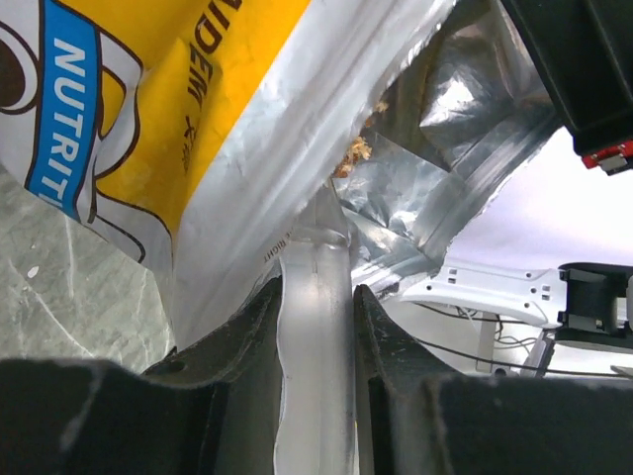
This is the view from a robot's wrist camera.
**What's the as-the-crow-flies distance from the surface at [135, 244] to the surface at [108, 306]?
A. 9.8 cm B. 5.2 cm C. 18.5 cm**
C

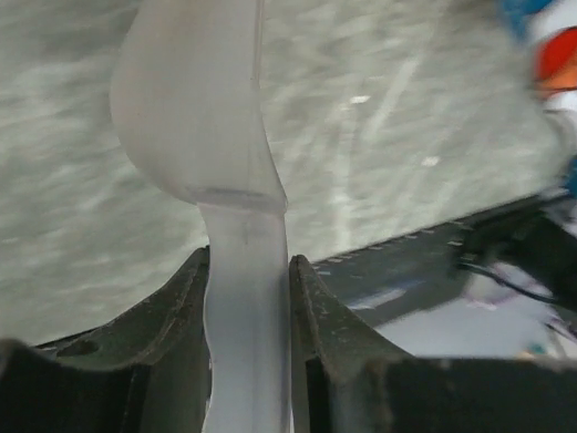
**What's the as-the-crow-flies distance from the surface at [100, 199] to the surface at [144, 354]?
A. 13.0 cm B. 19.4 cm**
B

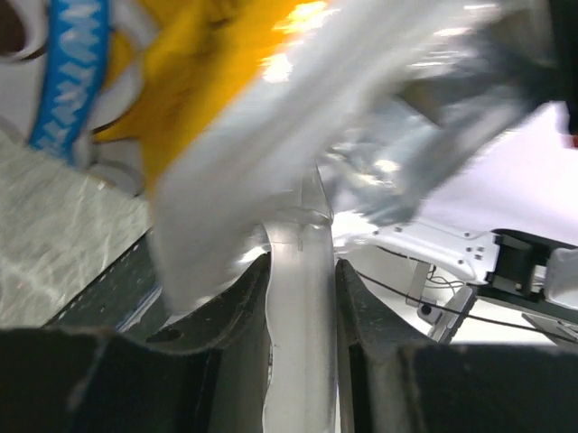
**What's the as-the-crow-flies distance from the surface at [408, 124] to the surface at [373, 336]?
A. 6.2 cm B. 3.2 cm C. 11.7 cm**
C

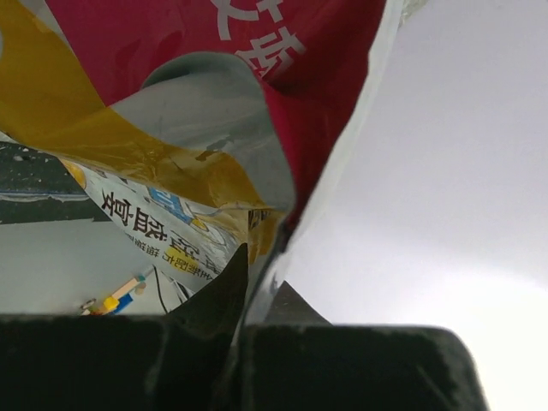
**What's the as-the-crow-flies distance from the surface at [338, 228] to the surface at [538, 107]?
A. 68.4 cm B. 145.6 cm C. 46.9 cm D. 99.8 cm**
C

